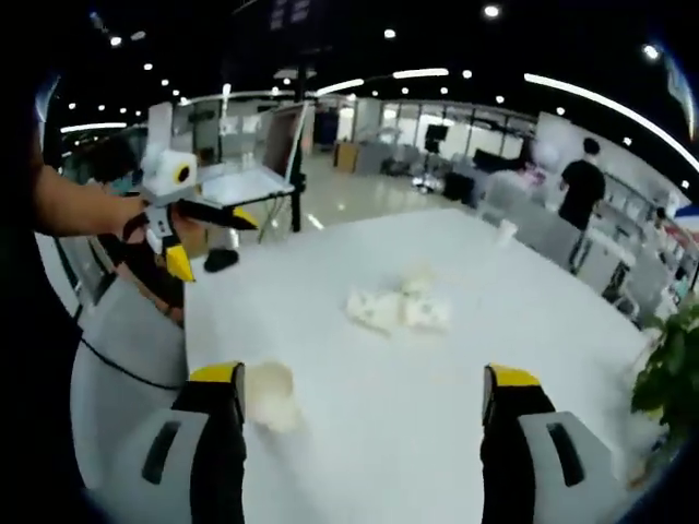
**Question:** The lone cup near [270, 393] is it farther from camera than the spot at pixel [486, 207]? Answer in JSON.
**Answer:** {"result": false}

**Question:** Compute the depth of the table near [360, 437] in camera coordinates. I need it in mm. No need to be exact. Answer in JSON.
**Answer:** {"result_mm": 238}

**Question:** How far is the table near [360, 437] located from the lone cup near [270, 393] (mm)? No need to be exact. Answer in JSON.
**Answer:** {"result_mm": 135}

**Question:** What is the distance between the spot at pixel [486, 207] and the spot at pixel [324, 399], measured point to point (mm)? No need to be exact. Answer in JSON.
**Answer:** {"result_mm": 2142}

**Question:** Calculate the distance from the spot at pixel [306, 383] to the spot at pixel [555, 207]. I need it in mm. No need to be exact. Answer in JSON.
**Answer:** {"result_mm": 3287}

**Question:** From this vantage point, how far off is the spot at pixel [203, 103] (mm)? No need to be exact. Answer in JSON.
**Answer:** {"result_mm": 3464}

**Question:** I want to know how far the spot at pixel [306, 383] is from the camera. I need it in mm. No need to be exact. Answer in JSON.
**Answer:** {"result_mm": 300}

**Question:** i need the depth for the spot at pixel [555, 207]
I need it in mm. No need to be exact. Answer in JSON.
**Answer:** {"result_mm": 2141}

